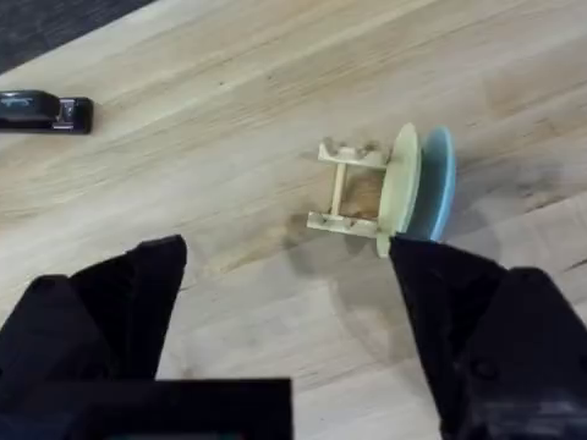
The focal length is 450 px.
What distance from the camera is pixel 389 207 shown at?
401 millimetres

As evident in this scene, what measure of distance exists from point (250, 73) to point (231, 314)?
0.254 meters

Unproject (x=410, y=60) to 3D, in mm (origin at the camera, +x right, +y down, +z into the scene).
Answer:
(116, -160, 447)

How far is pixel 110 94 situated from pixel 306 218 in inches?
10.43

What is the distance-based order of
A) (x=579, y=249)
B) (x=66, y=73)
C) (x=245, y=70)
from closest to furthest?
1. (x=579, y=249)
2. (x=245, y=70)
3. (x=66, y=73)

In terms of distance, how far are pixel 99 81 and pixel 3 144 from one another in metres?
0.141

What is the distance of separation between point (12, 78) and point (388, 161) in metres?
0.451

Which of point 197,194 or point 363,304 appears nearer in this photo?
point 363,304

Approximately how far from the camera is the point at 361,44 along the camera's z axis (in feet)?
1.498

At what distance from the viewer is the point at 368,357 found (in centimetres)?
43.5

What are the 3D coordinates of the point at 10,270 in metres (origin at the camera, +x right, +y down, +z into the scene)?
(-0.324, 0.058, 0.505)

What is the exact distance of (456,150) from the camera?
1.424 feet

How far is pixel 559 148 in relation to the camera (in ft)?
1.376

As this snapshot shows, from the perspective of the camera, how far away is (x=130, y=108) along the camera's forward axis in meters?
0.495

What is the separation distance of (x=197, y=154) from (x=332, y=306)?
0.213m

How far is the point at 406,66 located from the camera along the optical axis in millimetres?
447

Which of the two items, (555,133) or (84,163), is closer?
(555,133)

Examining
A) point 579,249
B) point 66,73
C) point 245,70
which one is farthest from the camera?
point 66,73

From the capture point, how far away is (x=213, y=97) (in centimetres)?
47.9

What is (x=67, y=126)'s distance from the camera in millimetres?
489

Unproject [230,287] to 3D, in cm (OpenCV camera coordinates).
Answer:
(-6.5, 7.0, 46.1)

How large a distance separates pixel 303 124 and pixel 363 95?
0.218ft

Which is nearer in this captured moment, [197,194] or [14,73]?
[197,194]
